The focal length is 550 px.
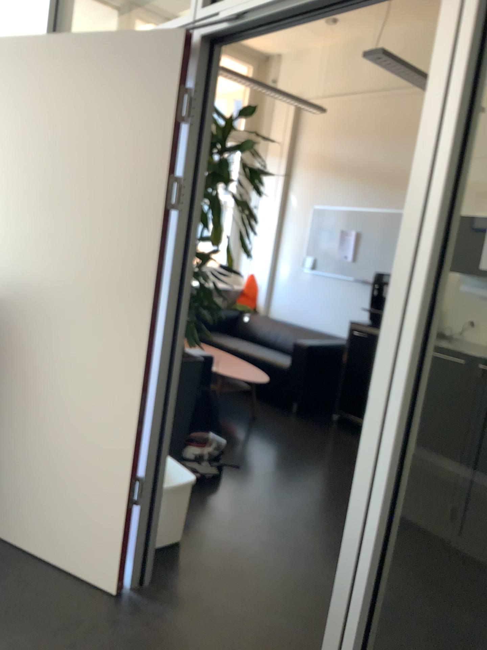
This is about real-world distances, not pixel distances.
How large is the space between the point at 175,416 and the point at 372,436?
190 centimetres

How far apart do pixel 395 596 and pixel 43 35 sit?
9.02 feet

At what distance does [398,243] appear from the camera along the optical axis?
4.22 feet

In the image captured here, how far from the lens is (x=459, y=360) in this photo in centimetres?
395

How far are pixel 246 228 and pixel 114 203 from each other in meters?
1.07

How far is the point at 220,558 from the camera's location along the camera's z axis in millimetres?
2482

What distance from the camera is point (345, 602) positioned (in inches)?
54.0

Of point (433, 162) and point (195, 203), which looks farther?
point (195, 203)

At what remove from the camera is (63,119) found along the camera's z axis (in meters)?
2.10

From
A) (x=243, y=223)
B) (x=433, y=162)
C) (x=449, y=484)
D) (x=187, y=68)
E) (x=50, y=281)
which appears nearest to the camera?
(x=433, y=162)

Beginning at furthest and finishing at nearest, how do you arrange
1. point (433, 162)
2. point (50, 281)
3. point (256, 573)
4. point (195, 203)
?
1. point (256, 573)
2. point (50, 281)
3. point (195, 203)
4. point (433, 162)

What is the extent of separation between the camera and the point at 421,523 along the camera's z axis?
3.13 meters

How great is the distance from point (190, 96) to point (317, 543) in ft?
6.96

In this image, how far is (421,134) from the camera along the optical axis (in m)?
1.24

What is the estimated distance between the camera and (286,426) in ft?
14.6

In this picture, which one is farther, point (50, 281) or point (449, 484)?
point (449, 484)

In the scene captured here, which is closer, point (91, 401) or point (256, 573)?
point (91, 401)

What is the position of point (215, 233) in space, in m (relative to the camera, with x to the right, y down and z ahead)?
(-0.14, -0.44, 2.73)

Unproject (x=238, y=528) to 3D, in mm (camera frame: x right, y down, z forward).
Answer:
(-31, 1036, 2775)

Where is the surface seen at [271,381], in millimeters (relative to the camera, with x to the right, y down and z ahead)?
(236, 508, 4828)

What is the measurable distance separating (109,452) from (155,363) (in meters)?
0.39

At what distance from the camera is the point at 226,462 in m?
3.52

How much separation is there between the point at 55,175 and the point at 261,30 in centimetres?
95
